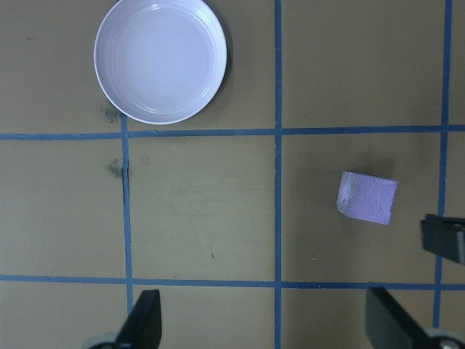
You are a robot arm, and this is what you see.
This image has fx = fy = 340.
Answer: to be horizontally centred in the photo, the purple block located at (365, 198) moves left.
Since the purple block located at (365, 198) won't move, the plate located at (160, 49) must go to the right in the image to meet it.
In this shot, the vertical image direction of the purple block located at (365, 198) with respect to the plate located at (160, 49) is down.
